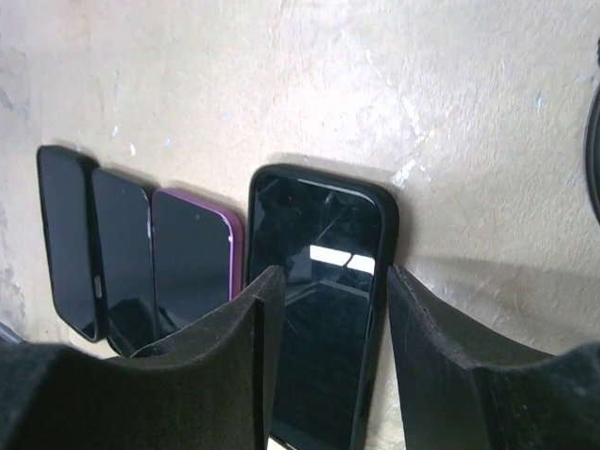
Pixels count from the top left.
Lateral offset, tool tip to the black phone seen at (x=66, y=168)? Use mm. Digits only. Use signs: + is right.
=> -196
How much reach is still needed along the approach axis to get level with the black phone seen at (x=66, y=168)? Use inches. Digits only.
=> 5.3
